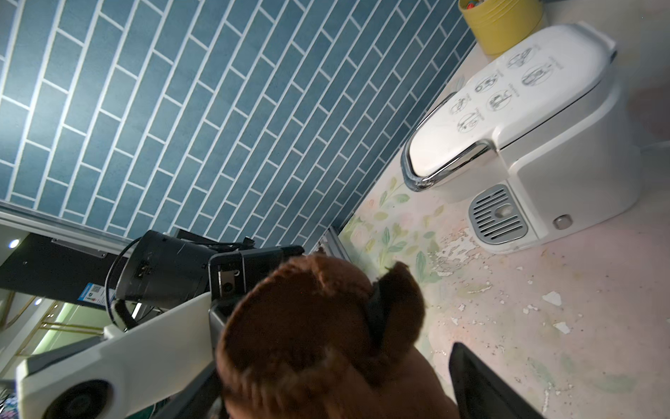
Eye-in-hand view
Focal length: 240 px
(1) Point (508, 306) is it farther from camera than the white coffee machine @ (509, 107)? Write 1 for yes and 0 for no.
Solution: 1
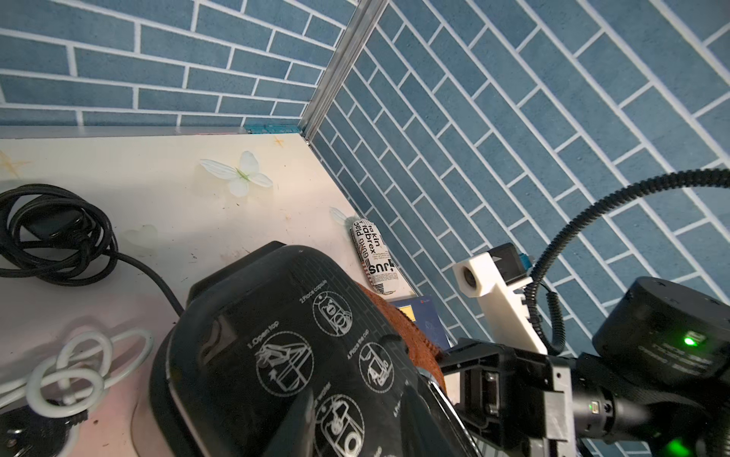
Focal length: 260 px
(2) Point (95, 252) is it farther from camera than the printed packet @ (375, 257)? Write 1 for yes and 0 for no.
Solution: 0
